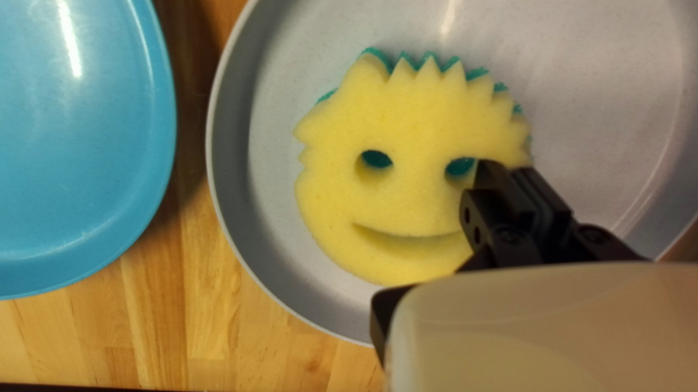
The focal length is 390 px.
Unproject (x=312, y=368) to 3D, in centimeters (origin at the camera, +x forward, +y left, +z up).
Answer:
(29.1, 2.5, -13.1)

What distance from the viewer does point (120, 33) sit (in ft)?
0.53

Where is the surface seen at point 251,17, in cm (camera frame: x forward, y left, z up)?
(14.4, 3.5, 6.6)

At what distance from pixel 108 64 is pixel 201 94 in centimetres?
3.9

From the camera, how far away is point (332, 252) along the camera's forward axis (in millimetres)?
168

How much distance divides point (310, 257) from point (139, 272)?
0.10m

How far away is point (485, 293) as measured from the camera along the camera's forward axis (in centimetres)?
7.4

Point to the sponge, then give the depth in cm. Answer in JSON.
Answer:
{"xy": [414, 196], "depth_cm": 15.5}

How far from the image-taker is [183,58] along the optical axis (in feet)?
0.56

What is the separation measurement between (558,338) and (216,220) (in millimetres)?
187

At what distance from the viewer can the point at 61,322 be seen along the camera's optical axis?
0.825ft

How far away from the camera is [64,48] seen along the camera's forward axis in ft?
0.54

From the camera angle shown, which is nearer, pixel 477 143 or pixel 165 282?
pixel 477 143

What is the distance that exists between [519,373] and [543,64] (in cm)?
16.1

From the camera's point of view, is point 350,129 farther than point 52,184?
No

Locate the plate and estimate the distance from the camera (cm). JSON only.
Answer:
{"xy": [283, 86], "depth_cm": 17.7}

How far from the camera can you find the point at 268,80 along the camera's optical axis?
0.17m

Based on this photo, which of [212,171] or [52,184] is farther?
[52,184]

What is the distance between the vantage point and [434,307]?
0.07m
